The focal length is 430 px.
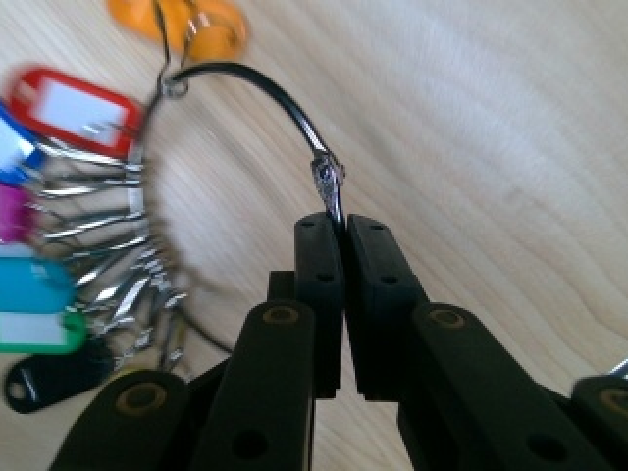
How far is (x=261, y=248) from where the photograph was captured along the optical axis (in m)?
0.16

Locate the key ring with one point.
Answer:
(281, 97)

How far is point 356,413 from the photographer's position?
18.1 cm

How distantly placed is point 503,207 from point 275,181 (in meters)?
0.09

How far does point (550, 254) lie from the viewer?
0.556 ft

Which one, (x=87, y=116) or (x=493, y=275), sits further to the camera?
(x=493, y=275)

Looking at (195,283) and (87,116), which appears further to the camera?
(195,283)

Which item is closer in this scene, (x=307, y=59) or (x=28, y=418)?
(x=307, y=59)

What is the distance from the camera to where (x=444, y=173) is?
0.523 feet

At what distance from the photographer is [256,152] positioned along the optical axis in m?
0.15

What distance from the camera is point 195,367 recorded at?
172 mm

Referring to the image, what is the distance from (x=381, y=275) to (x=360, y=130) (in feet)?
0.28

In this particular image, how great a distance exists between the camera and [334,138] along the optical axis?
0.504ft

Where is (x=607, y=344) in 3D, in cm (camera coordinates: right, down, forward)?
(12.3, 4.6, 18.1)

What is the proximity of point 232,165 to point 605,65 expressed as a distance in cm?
13.8

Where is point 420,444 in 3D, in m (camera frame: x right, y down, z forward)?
(0.017, 0.033, 0.068)

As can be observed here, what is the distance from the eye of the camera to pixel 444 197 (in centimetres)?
16.2

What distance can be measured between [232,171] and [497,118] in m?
0.10
